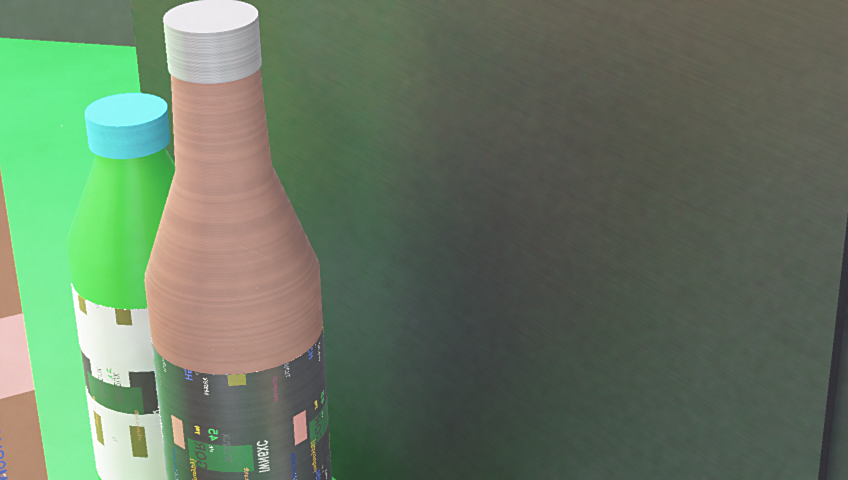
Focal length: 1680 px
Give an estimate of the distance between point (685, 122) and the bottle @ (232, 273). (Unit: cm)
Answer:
16.8 cm.
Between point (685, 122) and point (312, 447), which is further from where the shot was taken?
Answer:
Point (312, 447).
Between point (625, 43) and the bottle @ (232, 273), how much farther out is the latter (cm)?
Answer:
8.1 cm.
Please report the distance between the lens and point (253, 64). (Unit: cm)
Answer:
53.4 cm.
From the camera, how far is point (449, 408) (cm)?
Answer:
60.8 cm.
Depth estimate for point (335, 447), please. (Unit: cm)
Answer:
69.2 cm.
